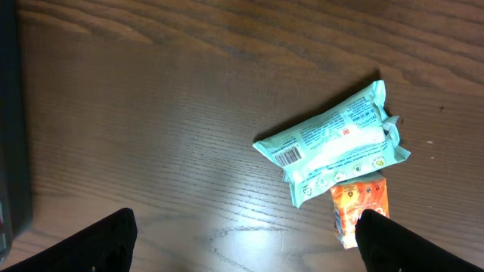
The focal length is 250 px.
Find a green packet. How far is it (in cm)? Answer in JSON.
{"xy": [340, 146], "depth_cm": 22.9}
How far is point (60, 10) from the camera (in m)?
0.232
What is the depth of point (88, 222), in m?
0.296
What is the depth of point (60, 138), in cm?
26.7
